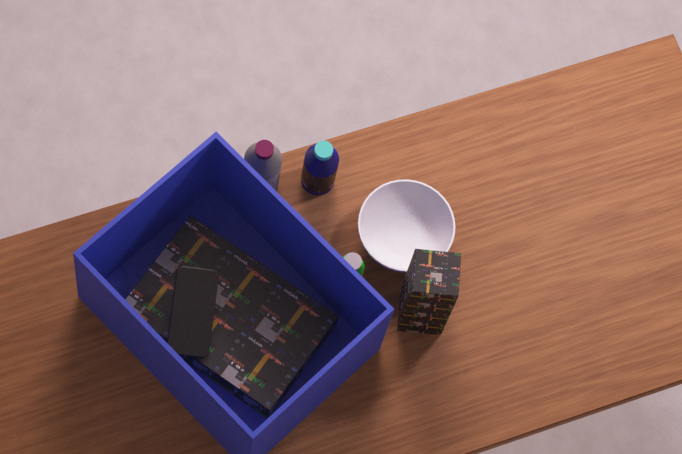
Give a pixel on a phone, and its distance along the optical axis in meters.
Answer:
[192,311], 3.248 meters

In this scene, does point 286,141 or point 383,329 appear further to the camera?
point 286,141

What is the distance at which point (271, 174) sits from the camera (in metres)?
3.320

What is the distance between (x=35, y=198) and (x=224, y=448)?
120.6 cm

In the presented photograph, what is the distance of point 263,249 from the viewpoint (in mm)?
3389

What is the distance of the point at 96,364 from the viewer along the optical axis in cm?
330.1

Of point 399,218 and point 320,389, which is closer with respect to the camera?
point 320,389

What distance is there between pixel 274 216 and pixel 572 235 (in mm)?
529

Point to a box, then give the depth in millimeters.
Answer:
[246,318], 3287 millimeters

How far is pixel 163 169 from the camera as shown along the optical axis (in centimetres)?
435.3

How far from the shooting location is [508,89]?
3.528 metres

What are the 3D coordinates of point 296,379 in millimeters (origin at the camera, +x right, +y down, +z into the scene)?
(-72, 248, 3312)

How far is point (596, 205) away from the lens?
11.383 ft

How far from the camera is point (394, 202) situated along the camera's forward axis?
11.218 ft

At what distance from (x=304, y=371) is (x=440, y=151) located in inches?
17.99

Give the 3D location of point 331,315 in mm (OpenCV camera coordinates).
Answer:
(-15, 143, 3301)

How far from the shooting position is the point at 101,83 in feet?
14.464

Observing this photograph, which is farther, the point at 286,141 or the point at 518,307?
the point at 286,141
